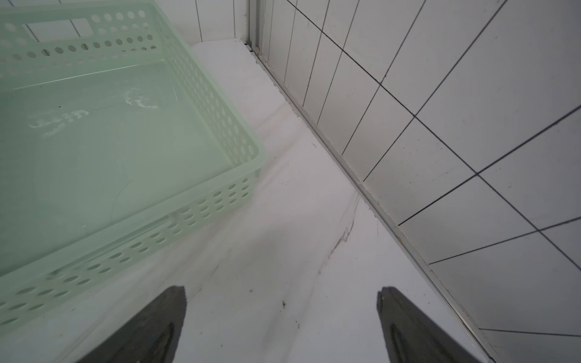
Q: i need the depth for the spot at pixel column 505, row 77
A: approximately 0.178 m
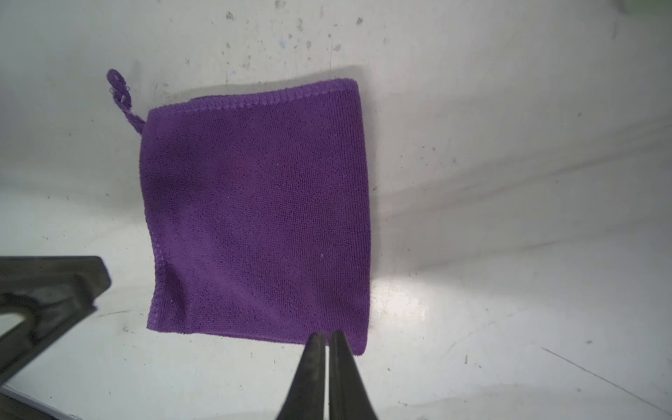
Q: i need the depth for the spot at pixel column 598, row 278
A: approximately 0.118 m
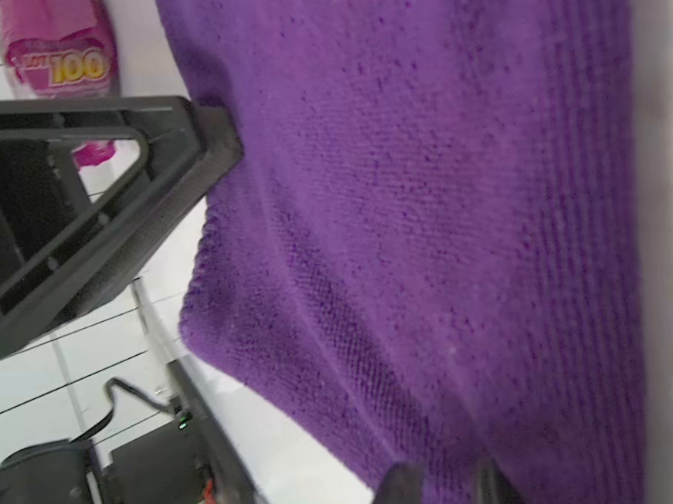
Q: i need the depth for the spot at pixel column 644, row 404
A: approximately 0.069 m
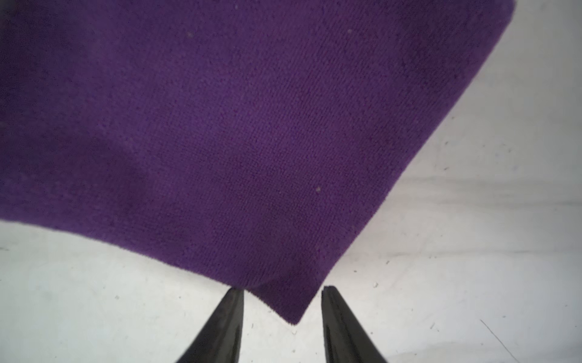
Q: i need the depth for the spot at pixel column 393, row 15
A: approximately 0.075 m
